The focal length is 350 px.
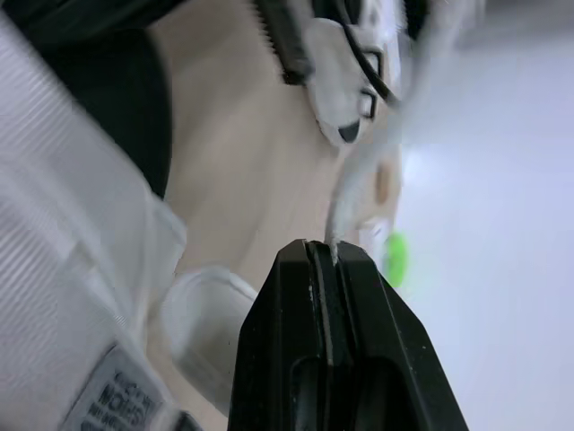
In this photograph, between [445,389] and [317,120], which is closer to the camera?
[445,389]

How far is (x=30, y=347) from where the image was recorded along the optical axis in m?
0.067

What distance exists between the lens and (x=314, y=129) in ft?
1.141

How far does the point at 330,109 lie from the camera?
32.5 cm

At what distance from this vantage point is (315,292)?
0.066 m

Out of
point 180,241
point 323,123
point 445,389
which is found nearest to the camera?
point 445,389

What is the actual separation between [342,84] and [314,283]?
26.8 centimetres

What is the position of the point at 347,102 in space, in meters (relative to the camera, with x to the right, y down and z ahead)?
(0.054, -0.103, 0.317)

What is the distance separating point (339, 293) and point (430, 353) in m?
0.019

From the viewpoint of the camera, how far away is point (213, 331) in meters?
0.097

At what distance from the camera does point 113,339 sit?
8.1 centimetres

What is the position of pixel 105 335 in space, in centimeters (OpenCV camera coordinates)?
(-4.2, 2.7, 8.0)

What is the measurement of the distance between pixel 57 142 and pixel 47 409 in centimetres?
5.8

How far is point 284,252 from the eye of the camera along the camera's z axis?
77mm

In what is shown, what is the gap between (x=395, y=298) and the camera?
67 mm

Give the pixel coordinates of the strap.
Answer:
(353, 183)

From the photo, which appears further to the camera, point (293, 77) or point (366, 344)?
point (293, 77)
